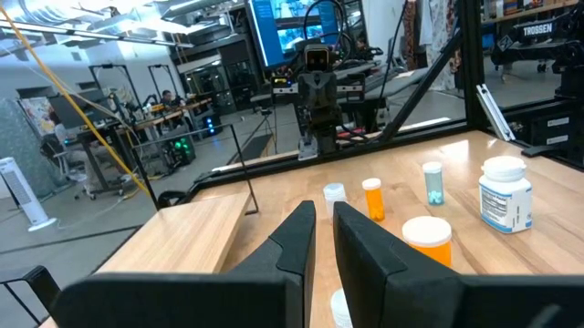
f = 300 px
> Is a small leftward camera yaw a good way to centre the bottle at pixel (504, 183)?
no
> To drag the bottle at pixel (504, 183) toward the centre of the photo, which way should it be pulled, left or right?
left
